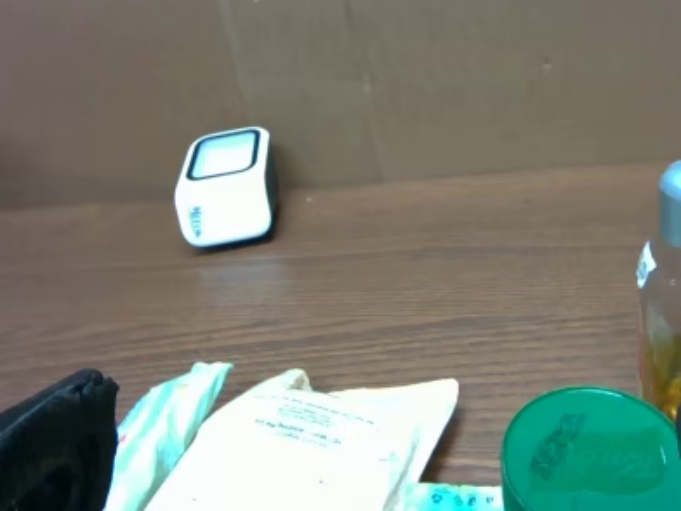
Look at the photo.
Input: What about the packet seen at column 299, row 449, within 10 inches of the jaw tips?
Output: yep
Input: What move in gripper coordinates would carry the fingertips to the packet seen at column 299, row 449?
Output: The gripper should go 54 millimeters left, 156 millimeters down and 127 millimeters forward.
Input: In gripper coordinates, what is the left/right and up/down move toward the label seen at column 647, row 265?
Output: The alignment correction needed for the label seen at column 647, row 265 in the gripper frame is 93 millimeters right and 46 millimeters down.
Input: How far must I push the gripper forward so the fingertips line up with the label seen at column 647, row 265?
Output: That'd be 119 millimeters.
